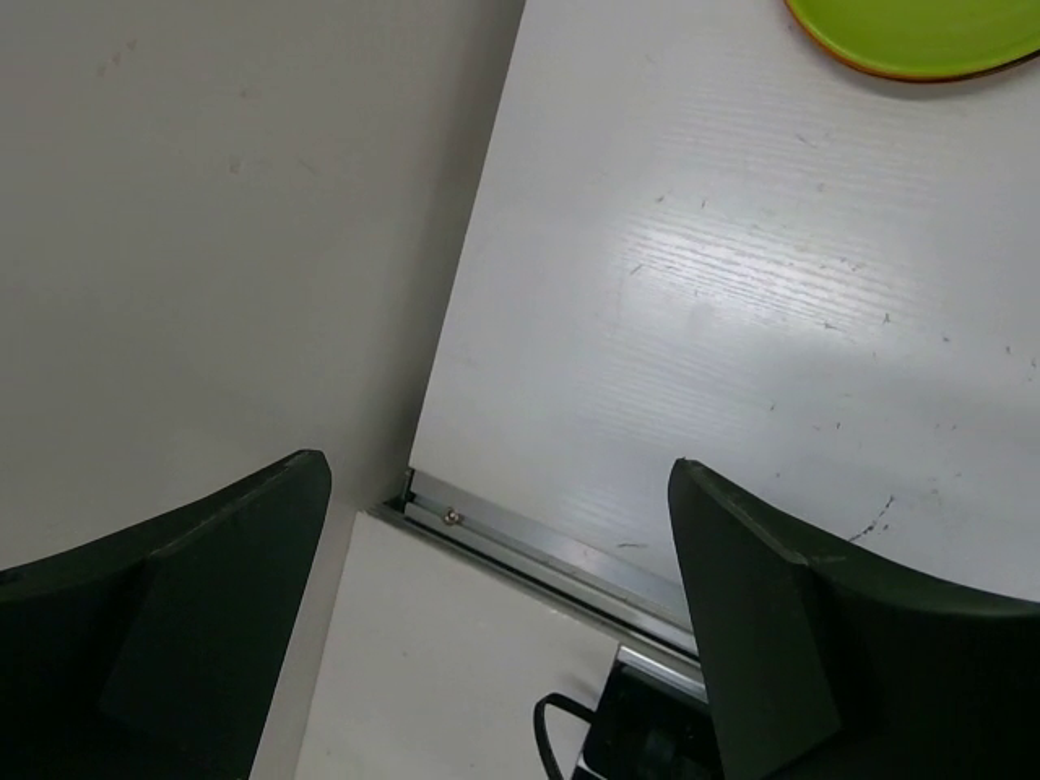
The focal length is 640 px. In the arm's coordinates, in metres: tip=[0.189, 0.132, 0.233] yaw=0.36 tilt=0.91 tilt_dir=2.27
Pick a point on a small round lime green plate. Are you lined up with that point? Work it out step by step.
Small round lime green plate: at (894, 39)
Where the gripper would land if lowered straight down: (670, 411)
Error right in the image ≈ 0.103 m
Error up in the image ≈ 0.172 m
Image right, in the arm's axes = (cos(yaw), sin(yaw)) = (cos(0.36), sin(0.36)) = (0.936, 0.352)
Image up, in the arm's axes = (-sin(yaw), cos(yaw)) = (-0.352, 0.936)
Move = error right · image right + error up · image up = 0.103 · (0.936, 0.352) + 0.172 · (-0.352, 0.936) = (0.036, 0.197) m
New position = tip + move = (0.189, 0.132) + (0.036, 0.197) = (0.225, 0.329) m
Length of the move = √(0.036² + 0.197²) = 0.200 m
Lined up (within 0.02 m)? 0.200 ≥ 0.02, so no
